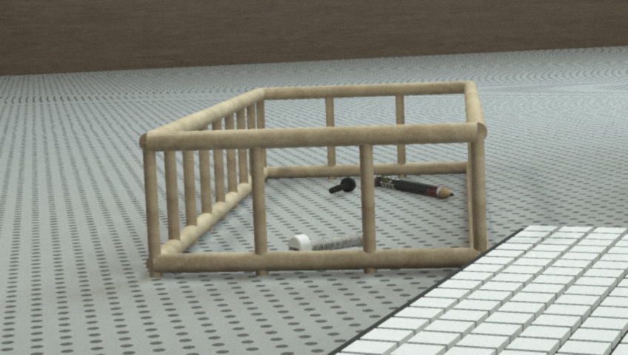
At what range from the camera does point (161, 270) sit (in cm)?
71.5

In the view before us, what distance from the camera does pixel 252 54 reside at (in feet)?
12.750

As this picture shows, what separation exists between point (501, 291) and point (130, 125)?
1256mm

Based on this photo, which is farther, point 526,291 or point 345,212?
point 345,212

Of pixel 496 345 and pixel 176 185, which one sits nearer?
pixel 496 345

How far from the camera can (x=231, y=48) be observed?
3.871m

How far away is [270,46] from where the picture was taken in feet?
12.780

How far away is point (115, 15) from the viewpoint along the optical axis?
149.18 inches

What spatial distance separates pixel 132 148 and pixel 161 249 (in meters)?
0.734

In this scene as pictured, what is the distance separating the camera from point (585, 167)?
44.11 inches

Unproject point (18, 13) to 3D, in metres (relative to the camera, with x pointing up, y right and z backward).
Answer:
(0.470, -0.847, -3.731)

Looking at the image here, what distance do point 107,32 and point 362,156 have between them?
3.184 metres

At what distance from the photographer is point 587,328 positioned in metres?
0.500

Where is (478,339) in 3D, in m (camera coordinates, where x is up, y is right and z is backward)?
(-0.061, 0.062, -0.488)

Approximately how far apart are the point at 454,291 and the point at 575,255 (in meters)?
0.097

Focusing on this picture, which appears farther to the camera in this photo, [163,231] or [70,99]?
[70,99]

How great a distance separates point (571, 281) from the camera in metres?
0.587
